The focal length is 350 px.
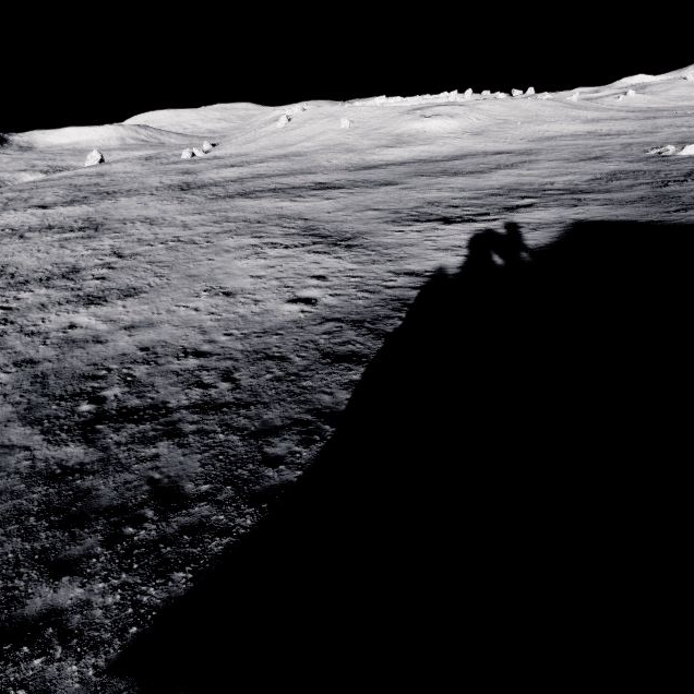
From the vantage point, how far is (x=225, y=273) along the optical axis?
841 inches

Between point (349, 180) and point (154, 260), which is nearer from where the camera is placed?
point (154, 260)

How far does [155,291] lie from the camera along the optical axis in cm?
1975

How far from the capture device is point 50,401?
39.1ft

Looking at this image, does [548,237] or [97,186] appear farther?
[97,186]

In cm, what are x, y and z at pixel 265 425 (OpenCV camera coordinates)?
(-216, 206, 920)

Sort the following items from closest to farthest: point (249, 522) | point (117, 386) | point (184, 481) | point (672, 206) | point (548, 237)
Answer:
point (249, 522) → point (184, 481) → point (117, 386) → point (548, 237) → point (672, 206)

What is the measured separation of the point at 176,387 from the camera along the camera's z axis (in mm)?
11702

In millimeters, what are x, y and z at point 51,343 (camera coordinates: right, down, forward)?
(-13263, -168, 15590)

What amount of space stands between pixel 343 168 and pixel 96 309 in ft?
169

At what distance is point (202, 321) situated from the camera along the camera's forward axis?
16.1 metres

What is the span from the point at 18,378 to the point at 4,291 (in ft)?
42.6

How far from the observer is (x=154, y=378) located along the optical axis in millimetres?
12446

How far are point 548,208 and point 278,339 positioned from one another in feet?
81.3

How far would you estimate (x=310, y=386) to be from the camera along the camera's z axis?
34.8 feet

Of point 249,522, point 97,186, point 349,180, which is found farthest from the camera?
point 97,186

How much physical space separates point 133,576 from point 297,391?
564 centimetres

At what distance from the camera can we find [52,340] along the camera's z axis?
15761mm

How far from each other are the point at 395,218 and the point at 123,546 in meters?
27.9

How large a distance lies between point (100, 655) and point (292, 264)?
19258mm

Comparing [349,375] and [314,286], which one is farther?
[314,286]

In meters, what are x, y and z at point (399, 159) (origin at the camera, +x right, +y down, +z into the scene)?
(9.39, -33.62, 62.70)

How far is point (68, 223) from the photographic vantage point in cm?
3859
